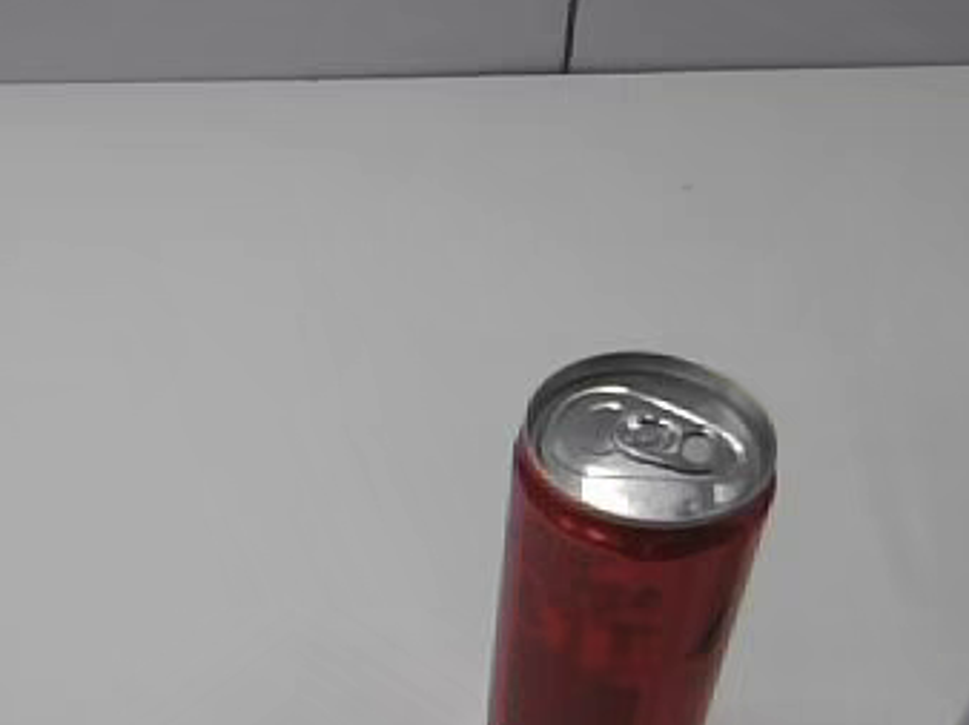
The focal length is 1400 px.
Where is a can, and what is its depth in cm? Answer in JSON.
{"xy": [643, 459], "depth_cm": 29.3}
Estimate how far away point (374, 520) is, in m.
0.460
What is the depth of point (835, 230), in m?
0.576
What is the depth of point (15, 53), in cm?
65.1
